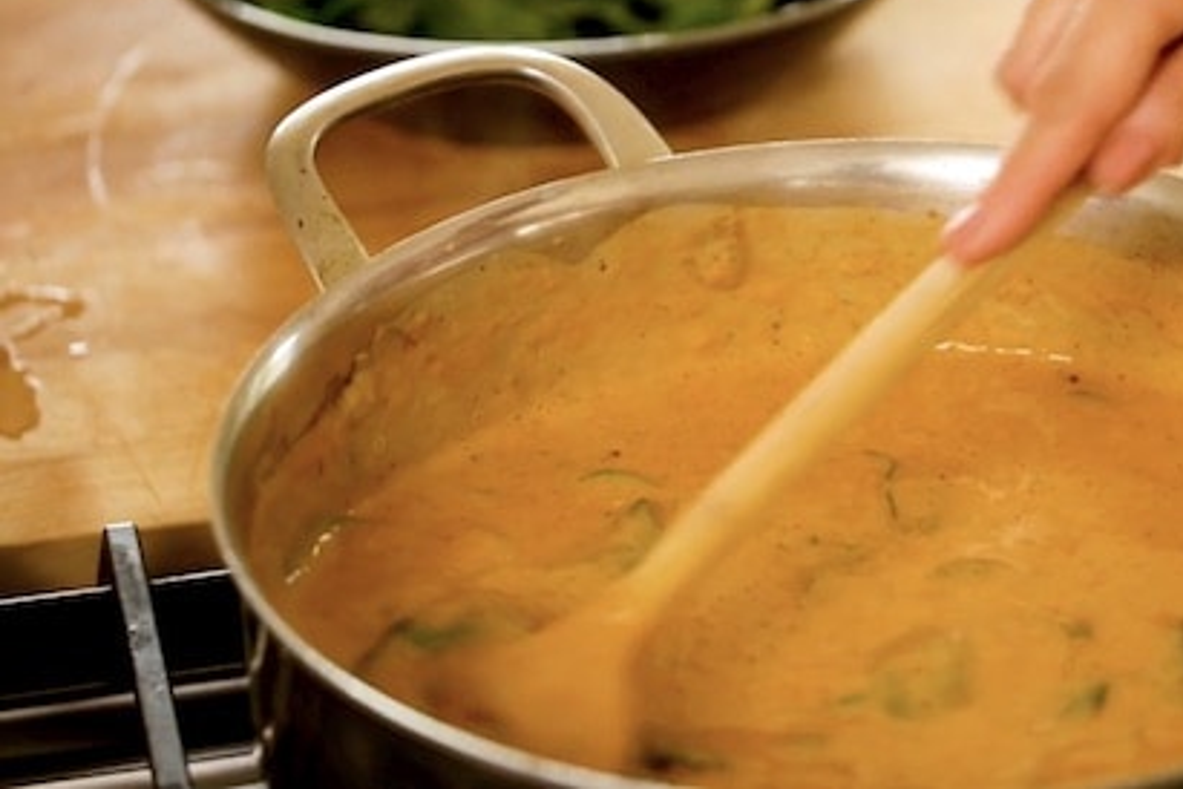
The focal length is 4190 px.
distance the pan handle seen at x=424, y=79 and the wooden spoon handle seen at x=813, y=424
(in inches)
6.1 in

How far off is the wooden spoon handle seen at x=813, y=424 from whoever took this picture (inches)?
36.7 in

